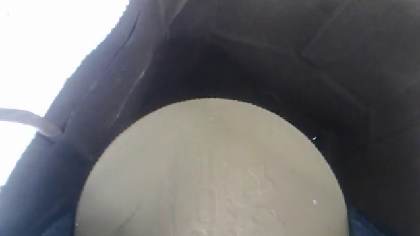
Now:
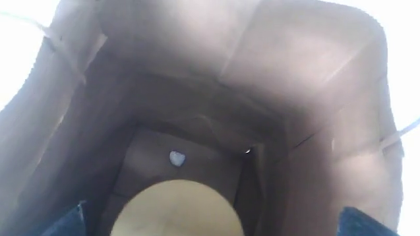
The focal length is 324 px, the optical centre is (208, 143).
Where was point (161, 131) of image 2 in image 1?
hidden
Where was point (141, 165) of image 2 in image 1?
hidden
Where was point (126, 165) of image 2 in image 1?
hidden
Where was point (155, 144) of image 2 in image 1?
hidden
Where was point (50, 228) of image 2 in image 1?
on the gripper
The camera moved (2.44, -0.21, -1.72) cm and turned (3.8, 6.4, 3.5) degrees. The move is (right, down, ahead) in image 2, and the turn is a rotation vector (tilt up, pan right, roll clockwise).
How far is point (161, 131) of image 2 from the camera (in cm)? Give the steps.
Match in image 1: hidden, so can't triangulate
Estimated depth ≈ 40.3 cm
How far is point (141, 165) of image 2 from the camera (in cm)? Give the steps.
Match in image 1: hidden, so can't triangulate
Estimated depth ≈ 38.3 cm
